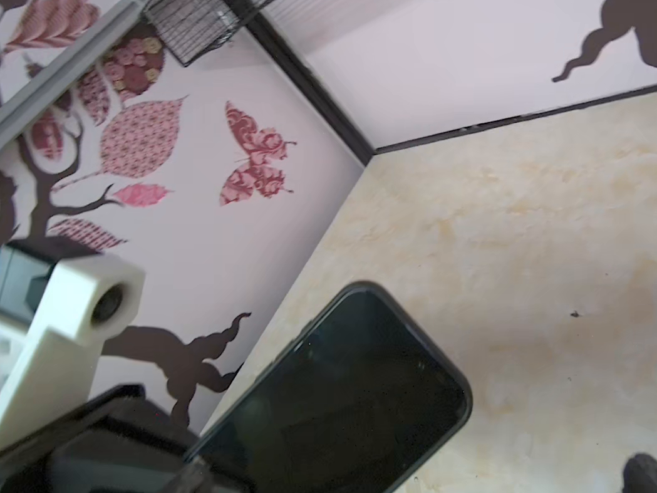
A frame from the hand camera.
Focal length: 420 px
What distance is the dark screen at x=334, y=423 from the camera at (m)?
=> I'd estimate 0.19 m.
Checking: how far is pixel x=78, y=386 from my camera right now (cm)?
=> Maybe 23 cm.
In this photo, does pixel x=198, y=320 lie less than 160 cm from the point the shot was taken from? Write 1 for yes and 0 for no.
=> 1
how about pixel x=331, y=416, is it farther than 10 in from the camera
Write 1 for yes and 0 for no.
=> 0
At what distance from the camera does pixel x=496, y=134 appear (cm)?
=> Looks like 62 cm.
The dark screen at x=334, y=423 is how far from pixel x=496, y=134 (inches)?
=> 22 in
